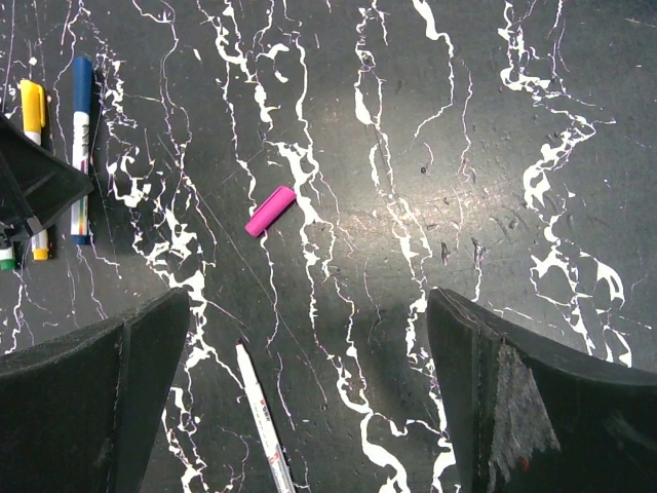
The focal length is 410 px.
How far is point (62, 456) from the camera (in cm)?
7.5
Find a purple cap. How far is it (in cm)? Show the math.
Location: (283, 195)
Endpoints: (248, 232), (291, 189)
Size in pixels = sqrt((291 - 248)^2 + (232 - 189)^2) = 61 px
True size: about 4.2 cm
Distance from the camera = focal length * true size / size in pixels = 410 * 4.2 / 61 = 28.2 cm
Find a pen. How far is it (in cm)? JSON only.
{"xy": [252, 387], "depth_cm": 27.6}
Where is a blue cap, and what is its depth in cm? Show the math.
Location: (83, 69)
Endpoints: (82, 57), (82, 111)
Size in pixels = 111 - 57 = 54 px
True size: about 4.1 cm
Distance from the camera = focal length * true size / size in pixels = 410 * 4.1 / 54 = 31.1 cm
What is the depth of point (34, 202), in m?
0.247
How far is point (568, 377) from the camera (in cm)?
6.7
